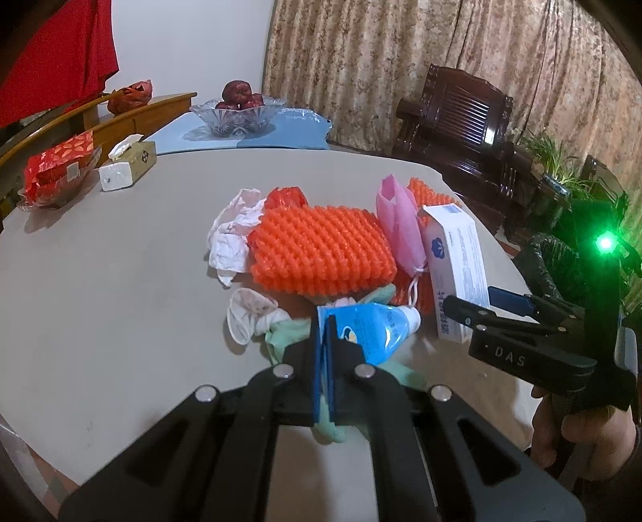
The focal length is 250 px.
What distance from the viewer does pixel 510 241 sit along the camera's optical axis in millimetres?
1346

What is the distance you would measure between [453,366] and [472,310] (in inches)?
2.77

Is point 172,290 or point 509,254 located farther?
point 509,254

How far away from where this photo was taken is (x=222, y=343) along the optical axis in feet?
0.59

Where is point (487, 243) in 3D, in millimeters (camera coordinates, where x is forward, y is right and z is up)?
(341, 274, 33)

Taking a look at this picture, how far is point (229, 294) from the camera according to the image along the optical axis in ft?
0.71

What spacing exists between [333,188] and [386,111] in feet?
6.39

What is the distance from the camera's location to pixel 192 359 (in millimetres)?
166

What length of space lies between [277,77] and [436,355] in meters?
2.65

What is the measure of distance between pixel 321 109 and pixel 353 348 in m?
2.40

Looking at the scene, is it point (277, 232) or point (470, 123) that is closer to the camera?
point (277, 232)

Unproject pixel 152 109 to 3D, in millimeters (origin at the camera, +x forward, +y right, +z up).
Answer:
(833, -851, 773)

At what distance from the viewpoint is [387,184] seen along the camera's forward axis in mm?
188

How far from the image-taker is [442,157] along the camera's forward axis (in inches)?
47.52

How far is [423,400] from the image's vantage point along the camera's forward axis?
66mm

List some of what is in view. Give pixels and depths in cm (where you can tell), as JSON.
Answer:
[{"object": "pink mask", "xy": [401, 229], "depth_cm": 18.6}, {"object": "counter", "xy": [100, 281]}]

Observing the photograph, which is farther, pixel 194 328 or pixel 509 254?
pixel 509 254

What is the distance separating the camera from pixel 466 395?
0.17 m
